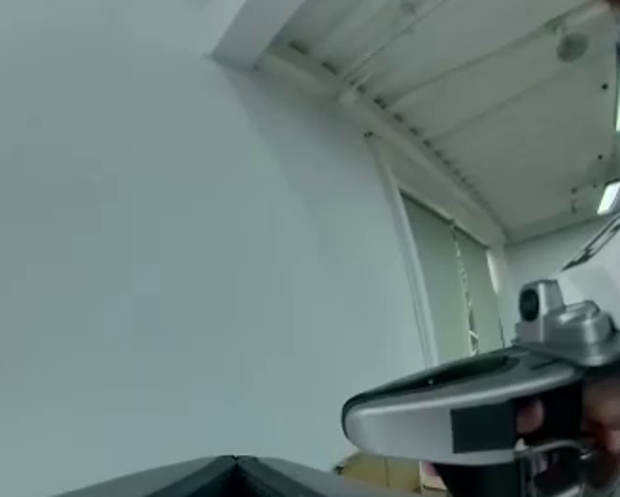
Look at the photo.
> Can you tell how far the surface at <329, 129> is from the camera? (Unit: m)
1.526 m.
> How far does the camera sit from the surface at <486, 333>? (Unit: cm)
337.0 cm.
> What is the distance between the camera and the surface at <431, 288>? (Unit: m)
2.312 m.
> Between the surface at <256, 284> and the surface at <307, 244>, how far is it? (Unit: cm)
29.5 cm.
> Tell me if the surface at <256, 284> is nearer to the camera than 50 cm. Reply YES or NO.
NO.
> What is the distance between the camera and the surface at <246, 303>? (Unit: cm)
78.6 cm.
